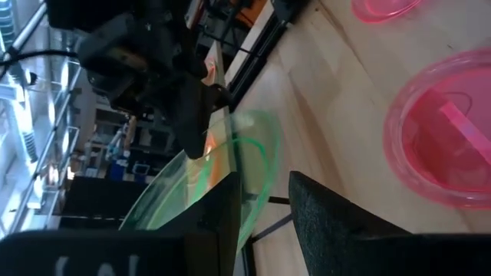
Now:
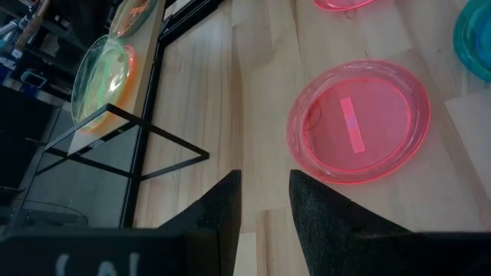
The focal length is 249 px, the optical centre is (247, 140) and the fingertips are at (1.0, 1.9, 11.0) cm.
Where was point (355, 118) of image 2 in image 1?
[470, 123]
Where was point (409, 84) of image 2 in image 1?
out of view
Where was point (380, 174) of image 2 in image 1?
out of view
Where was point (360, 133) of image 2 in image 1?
[486, 138]
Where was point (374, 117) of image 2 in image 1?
out of view
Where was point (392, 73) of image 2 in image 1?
out of view
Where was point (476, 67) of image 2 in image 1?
out of view
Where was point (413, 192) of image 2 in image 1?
out of view
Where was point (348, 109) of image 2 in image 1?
[456, 115]
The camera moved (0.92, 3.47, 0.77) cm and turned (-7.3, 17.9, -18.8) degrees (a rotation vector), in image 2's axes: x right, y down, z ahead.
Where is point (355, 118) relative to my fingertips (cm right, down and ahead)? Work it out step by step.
Match in image 1: (470, 123)
Lens distortion: small
Corrected for the turn = (470, 123) rotated by (7.3, -17.9, 18.8) degrees = (358, 146)
Shift in y = 146 - 118 = 28 px
Pixels from centre = 146 - 140 = 6 px
Depth = (focal length · move down - pixels from centre · move ahead) / shift = (249 · 3.47 - 6 · 0.77) / 28 = (864.03 - 4.62) / 28 = 859.41 / 28 = 30.7 cm
Right of the camera = (x - centre x) · depth / focal length = (355 - 247) · 30.7 / 249 = 13.3 cm
Down from the camera = (y - centre y) · depth / focal length = (118 - 140) · 30.7 / 249 = -2.7 cm
Offset = (right, down, depth) - fingertips = (13.3, -2.7, 30.7) - (1.0, 1.9, 11.0) = (12.3, -4.6, 19.7) cm
Between the fingers? no
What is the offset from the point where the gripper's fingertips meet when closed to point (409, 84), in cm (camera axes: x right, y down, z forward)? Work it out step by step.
Match in image 1: out of view, so can't triangulate
Depth ≈ 26.9 cm
Right of the camera ≈ 17.7 cm
Down from the camera ≈ -6.1 cm
Offset = (right, down, depth) - fingertips = (17.7, -6.1, 26.9) - (1.0, 1.9, 11.0) = (16.7, -8.0, 15.9) cm
Between the fingers? no
